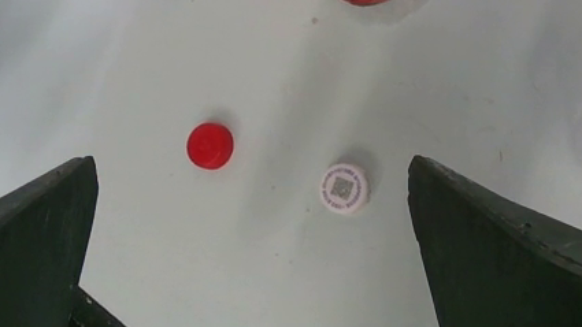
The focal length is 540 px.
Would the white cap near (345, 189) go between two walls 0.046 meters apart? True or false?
True
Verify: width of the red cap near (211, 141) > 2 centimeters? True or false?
True
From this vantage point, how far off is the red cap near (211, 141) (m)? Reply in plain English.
The camera is separated from the red cap near (211, 141) by 0.361 meters.
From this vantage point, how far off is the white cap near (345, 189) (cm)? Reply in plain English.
The white cap near (345, 189) appears at a camera distance of 31.1 centimeters.
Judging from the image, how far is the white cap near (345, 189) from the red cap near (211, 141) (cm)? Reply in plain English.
The 3D distance between the white cap near (345, 189) and the red cap near (211, 141) comes to 9.9 centimeters.
